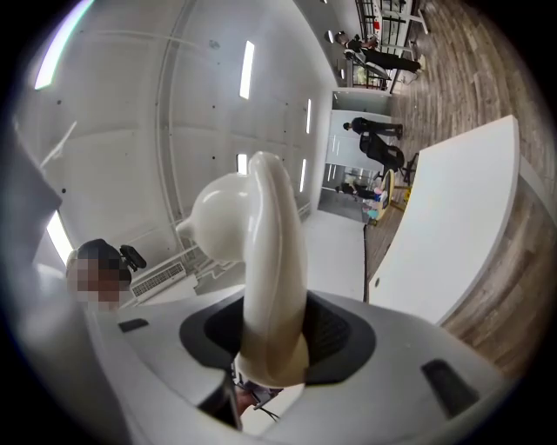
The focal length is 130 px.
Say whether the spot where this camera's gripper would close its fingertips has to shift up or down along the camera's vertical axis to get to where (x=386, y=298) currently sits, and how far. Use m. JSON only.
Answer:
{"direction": "down", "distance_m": 0.333}

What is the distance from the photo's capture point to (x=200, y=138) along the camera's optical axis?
2029 mm

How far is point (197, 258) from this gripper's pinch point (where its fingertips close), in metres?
2.822

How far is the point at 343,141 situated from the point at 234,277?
19.477ft

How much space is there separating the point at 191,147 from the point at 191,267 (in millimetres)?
2216

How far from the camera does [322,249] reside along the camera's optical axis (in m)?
3.778

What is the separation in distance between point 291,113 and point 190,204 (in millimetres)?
4799

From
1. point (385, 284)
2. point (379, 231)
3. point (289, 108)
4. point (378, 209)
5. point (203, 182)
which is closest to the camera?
point (385, 284)

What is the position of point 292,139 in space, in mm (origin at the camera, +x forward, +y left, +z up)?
(4799, -643, 3306)

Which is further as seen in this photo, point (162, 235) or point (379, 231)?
point (379, 231)

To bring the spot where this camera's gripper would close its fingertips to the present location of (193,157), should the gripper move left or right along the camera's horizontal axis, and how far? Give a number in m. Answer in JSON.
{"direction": "left", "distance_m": 1.549}

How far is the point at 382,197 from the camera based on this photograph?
1.102 metres

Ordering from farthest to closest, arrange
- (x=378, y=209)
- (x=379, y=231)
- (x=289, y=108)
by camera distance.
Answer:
(x=289, y=108) > (x=379, y=231) > (x=378, y=209)

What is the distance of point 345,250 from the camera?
3719 millimetres

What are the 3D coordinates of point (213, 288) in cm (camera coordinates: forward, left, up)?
(235.6, 130.8, -142.0)

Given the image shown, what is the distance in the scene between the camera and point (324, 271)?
300.4 centimetres

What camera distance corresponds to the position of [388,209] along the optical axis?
272.9 cm

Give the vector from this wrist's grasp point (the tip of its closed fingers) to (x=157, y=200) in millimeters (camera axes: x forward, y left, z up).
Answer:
(1436, 1800, 356)

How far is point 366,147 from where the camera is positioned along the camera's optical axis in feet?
5.102

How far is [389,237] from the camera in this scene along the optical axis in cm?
224.8

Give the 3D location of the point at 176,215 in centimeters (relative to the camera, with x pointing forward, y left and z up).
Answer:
(194.3, 175.7, 9.2)

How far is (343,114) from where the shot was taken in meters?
3.904

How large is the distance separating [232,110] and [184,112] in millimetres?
1164

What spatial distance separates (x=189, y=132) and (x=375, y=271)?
15.297 feet

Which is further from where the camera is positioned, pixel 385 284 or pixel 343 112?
pixel 343 112

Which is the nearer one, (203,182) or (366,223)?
(203,182)

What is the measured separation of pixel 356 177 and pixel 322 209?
212.0cm
